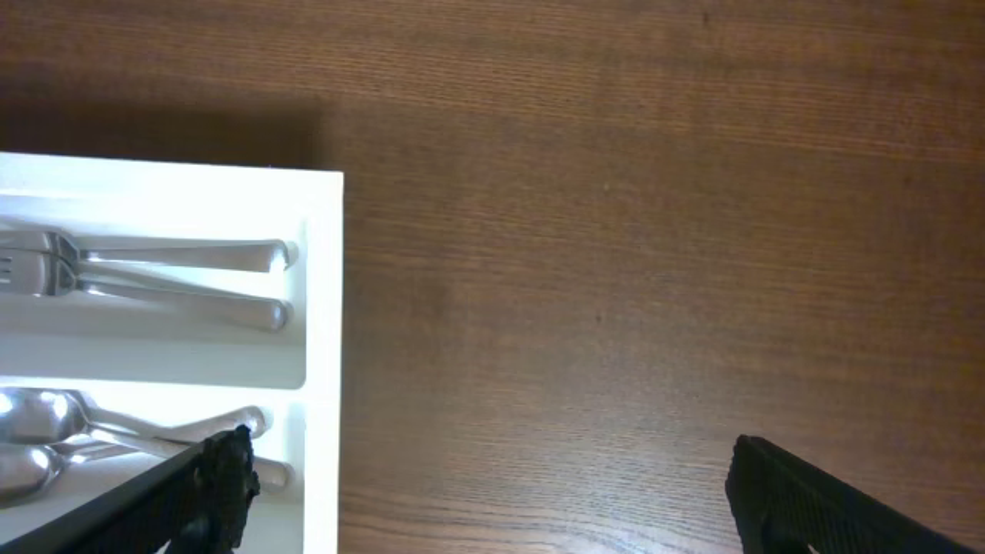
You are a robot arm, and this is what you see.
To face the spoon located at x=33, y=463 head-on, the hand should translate 27.9 centimetres left and 16.0 centimetres down.
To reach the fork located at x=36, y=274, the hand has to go left.
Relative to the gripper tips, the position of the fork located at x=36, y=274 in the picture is higher.
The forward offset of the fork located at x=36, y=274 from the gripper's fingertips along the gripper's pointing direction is 19.6 centimetres.
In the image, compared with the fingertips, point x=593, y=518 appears lower.
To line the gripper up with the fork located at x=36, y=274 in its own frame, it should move 27.2 centimetres left and 5.2 centimetres down.
